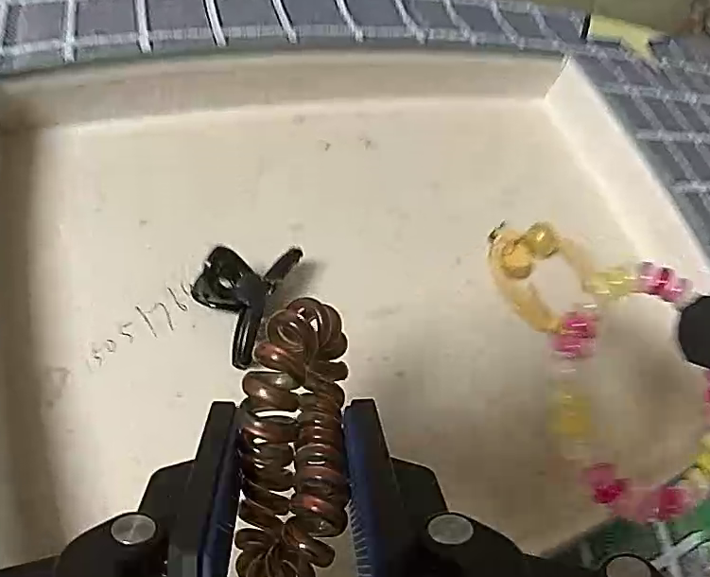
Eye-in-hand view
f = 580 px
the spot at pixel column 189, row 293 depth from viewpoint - 0.17 metres
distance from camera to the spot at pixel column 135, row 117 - 0.20 metres
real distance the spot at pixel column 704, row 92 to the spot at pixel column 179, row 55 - 0.38 metres
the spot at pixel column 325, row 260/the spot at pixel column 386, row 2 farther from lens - the spot at pixel column 386, row 2
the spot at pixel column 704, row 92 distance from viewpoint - 0.37 metres
